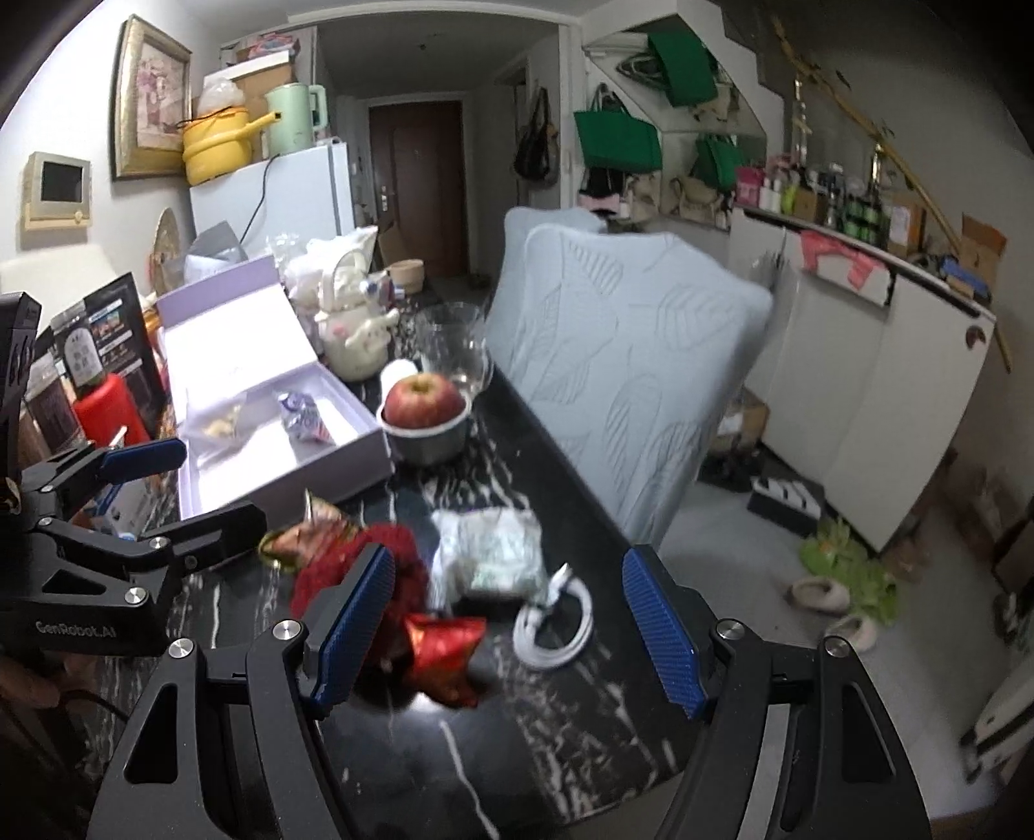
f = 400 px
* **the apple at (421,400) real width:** 7.7 cm
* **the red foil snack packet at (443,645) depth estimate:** 20.4 cm
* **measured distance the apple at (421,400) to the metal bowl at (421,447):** 4.6 cm
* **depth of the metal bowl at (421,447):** 37.8 cm
